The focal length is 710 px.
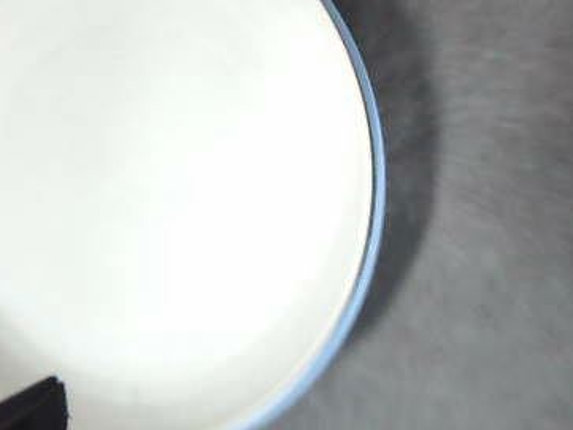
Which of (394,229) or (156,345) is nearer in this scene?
(394,229)

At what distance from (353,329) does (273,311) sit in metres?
0.03

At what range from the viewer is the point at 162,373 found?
270 millimetres

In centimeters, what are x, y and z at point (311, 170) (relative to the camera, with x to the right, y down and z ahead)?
(0.9, -1.5, 24.1)

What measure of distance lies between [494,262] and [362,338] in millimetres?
54

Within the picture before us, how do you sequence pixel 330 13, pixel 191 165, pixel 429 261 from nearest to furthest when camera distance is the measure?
1. pixel 330 13
2. pixel 429 261
3. pixel 191 165

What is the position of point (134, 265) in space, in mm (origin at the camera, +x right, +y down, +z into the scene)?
(-57, 19, 273)

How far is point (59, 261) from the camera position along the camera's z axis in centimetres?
28.6

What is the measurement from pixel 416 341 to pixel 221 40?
0.404 ft

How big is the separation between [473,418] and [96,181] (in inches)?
6.41

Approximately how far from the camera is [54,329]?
0.29m

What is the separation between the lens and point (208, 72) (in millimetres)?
253

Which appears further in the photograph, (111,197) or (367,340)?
(111,197)

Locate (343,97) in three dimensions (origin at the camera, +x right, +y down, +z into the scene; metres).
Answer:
(0.019, -0.039, 0.235)

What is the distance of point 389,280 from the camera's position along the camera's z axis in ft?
0.80

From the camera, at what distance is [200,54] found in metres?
0.25

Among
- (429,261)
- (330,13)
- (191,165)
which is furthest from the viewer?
(191,165)

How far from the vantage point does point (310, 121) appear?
0.24m

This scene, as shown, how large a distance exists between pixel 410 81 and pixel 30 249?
163 millimetres

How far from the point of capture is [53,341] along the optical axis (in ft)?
0.94

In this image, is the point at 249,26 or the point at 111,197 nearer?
the point at 249,26

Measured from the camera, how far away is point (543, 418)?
22.7 centimetres

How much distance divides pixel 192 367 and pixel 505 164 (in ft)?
0.43
